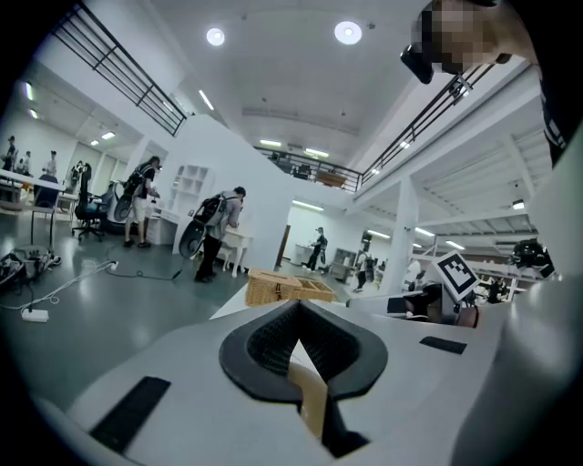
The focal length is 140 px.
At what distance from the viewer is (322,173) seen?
14.693 feet

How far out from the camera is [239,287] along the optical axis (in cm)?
195.9

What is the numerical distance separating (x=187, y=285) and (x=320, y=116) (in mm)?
7126

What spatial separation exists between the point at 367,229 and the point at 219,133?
6024 mm

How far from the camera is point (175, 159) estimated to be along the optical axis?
105.59 inches

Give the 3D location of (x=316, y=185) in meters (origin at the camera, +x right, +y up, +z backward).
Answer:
(0.661, 1.522, -4.370)

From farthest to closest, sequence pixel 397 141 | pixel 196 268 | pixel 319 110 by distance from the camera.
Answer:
pixel 319 110 > pixel 397 141 > pixel 196 268

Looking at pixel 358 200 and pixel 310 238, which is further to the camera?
pixel 310 238

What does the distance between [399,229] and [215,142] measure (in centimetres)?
429.0

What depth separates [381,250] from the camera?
502.6 cm

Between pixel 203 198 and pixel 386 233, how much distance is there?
6230mm

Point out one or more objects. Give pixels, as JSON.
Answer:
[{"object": "bowl", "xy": [311, 402]}]

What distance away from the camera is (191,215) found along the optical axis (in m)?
2.580

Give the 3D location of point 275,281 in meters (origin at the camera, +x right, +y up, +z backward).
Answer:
(-0.065, -0.157, -0.412)

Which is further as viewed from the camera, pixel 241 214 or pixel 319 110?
pixel 319 110

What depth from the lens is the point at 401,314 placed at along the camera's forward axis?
5.18 inches

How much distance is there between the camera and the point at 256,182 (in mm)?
2778

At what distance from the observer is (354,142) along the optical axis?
5.781m
